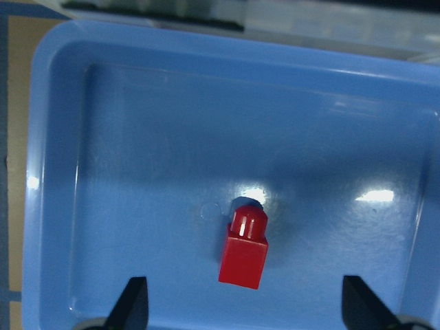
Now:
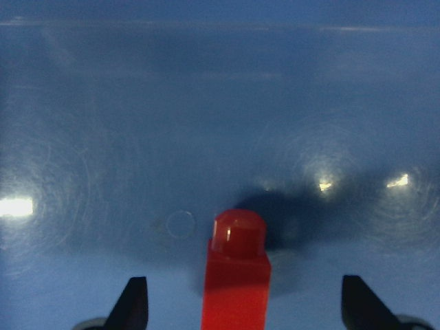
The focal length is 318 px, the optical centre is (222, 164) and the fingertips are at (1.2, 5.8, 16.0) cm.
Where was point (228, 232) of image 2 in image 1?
[243, 220]
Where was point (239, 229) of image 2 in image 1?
[250, 219]
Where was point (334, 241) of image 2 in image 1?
[312, 235]
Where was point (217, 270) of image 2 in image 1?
[233, 244]
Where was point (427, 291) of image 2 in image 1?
[373, 277]
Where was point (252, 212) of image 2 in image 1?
[259, 209]
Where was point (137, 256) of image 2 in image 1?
[178, 229]
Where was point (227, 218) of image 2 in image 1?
[243, 211]
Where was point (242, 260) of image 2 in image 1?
[250, 239]
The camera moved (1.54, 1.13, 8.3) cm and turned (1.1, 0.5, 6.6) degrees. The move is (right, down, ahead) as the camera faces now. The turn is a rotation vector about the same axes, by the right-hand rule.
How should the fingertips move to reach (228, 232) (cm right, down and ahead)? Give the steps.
Same point in image 1: (243, 220)
Lens distortion: small
With the camera's turn undone = (243, 220) rotated by (-1.1, -0.5, -6.6) degrees = (247, 224)
Disparity in x = 247 − 228 = 19 px
Pixels from centre = 247 − 222 = 25 px
Depth = (focal length × move right − pixels from centre × move ahead) ÷ disparity = (318 × 1.54 − 25 × 8.3) ÷ 19 = (489.72 − 207.5) ÷ 19 = 282.22 ÷ 19 = 14.9 cm
Right of the camera = (x − centre x) × depth ÷ focal length = (228 − 222) × 14.9 ÷ 318 = 0.3 cm
Down from the camera = (y − centre y) × depth ÷ focal length = (232 − 164) × 14.9 ÷ 318 = 3.2 cm
Offset = (right, down, depth) − fingertips = (0.3, 3.2, 14.9) − (1.2, 5.8, 16.0) = (-0.9, -2.6, -1.1) cm
Would closing now pinch that exact spot? no
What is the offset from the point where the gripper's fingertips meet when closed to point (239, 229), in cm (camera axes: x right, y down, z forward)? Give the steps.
Same point in image 1: (250, 219)
Lens distortion: small
With the camera's turn undone = (250, 219) rotated by (-1.1, -0.5, -6.6) degrees = (254, 222)
Disparity in x = 254 − 239 = 15 px
Pixels from centre = 254 − 222 = 32 px
Depth = (focal length × move right − pixels from centre × move ahead) ÷ disparity = (318 × 1.54 − 32 × 8.3) ÷ 15 = (489.72 − 265.6) ÷ 15 = 224.12 ÷ 15 = 14.9 cm
Right of the camera = (x − centre x) × depth ÷ focal length = (239 − 222) × 14.9 ÷ 318 = 0.8 cm
Down from the camera = (y − centre y) × depth ÷ focal length = (229 − 164) × 14.9 ÷ 318 = 3.0 cm
Offset = (right, down, depth) − fingertips = (0.8, 3.0, 14.9) − (1.2, 5.8, 16.0) = (-0.4, -2.8, -1.1) cm
Would closing now pinch that exact spot? no
